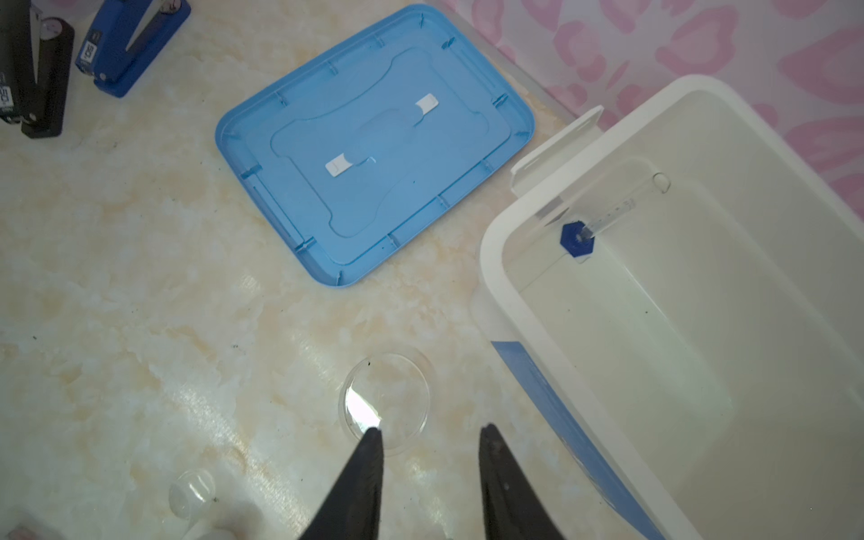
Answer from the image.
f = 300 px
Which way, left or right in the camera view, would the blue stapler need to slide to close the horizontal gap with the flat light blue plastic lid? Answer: Right
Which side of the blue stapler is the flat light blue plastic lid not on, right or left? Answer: Left
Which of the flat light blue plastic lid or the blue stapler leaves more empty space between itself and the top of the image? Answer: The flat light blue plastic lid
